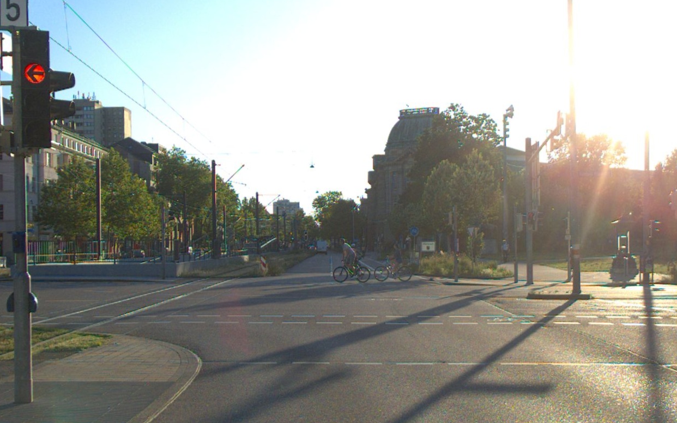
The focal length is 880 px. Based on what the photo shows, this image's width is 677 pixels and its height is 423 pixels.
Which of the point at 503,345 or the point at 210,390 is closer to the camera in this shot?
the point at 210,390

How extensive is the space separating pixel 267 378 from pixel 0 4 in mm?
4884

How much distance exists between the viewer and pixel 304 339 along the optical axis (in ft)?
48.1

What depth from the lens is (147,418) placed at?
7.82m

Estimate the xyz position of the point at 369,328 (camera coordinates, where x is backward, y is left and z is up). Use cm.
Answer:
(-1670, -60, -212)

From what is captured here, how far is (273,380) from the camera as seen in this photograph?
10.2 metres

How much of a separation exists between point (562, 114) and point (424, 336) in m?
20.0

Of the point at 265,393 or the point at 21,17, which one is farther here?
the point at 265,393

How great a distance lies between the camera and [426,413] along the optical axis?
827 cm

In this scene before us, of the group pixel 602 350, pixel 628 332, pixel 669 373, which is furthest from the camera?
pixel 628 332

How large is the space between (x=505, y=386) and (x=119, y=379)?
4428mm

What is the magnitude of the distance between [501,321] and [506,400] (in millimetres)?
9528

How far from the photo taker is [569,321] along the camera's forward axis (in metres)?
17.9

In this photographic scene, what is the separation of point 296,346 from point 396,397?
4891mm

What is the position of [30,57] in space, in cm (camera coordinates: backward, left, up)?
(-851, 293, 139)

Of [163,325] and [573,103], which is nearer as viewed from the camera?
[163,325]

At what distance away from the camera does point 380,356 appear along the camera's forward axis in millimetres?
12432

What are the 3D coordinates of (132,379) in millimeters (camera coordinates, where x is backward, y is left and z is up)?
(-10234, 2398, -1856)

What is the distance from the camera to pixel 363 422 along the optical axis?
7.66m

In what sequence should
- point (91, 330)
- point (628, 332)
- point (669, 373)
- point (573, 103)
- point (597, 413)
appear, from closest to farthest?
1. point (597, 413)
2. point (669, 373)
3. point (628, 332)
4. point (91, 330)
5. point (573, 103)

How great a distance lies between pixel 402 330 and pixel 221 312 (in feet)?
19.5

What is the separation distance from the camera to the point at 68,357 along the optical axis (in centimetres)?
1241

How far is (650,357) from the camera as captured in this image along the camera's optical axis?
12.4m
